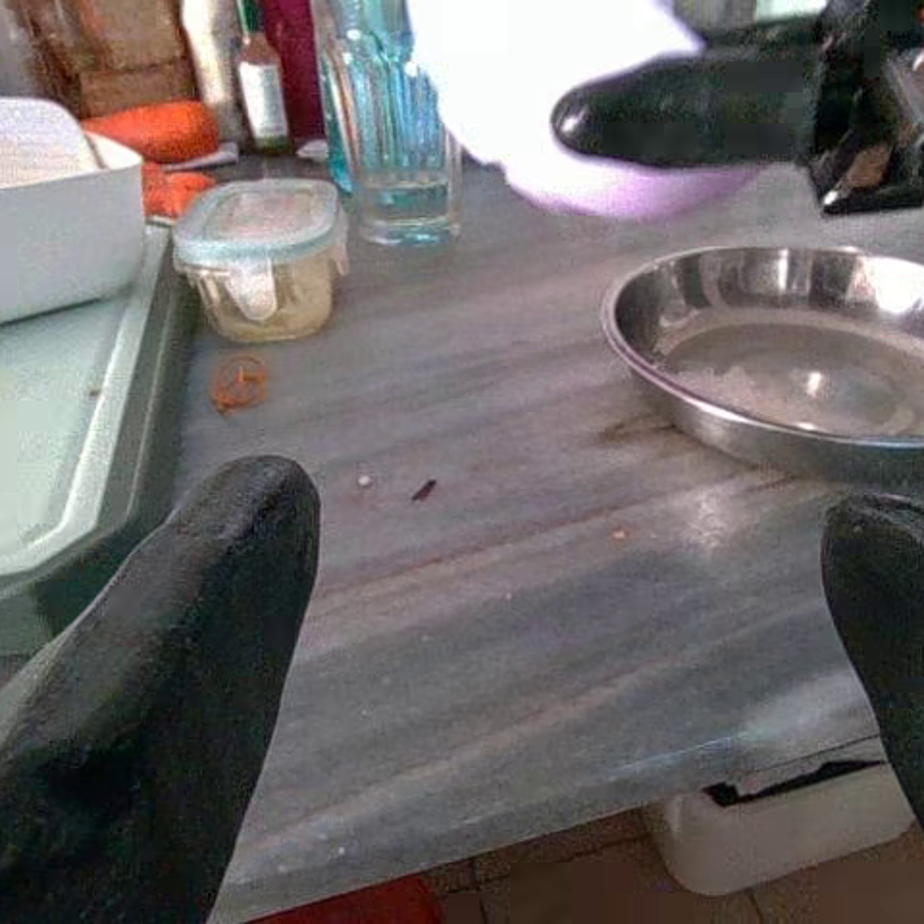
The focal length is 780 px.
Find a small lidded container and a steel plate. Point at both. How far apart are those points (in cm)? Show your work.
Small lidded container: pixel (260, 253), depth ≈ 29.9 cm
Steel plate: pixel (846, 359), depth ≈ 29.4 cm
Difference in the image plane ≈ 22.7 cm
Depth difference = 29.9 − 29.4 = 0.5 cm
Total distance = √(difference in the image plane² + depth difference²) = √(22.7² + 0.5²) = 22.7 cm
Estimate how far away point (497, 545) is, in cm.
21.8
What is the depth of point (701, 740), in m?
0.167
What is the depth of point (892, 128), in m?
0.159
